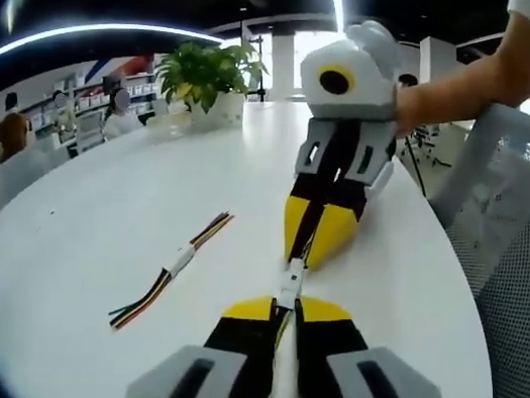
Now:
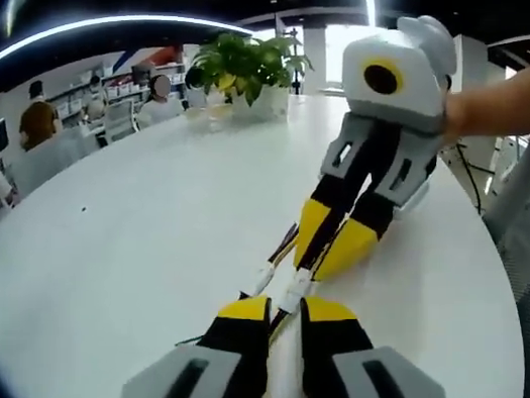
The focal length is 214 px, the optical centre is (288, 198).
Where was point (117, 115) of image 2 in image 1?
[89, 126]
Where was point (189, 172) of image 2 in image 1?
[144, 175]
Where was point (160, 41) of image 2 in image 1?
[132, 51]
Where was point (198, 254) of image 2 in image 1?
[140, 241]
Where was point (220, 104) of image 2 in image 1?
[179, 112]
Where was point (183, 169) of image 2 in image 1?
[139, 173]
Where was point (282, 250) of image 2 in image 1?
[207, 234]
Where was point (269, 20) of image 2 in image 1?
[237, 28]
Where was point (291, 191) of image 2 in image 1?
[228, 186]
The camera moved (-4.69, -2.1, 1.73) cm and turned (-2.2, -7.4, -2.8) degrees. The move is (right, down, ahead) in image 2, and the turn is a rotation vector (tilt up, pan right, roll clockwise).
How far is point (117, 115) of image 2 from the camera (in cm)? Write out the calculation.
Match in image 1: (89, 126)
Lens distortion: too large to triangulate
Estimated depth ≈ 186.6 cm
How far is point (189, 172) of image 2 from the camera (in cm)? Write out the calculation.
Match in image 1: (144, 175)
Lens distortion: too large to triangulate
Estimated depth ≈ 34.1 cm
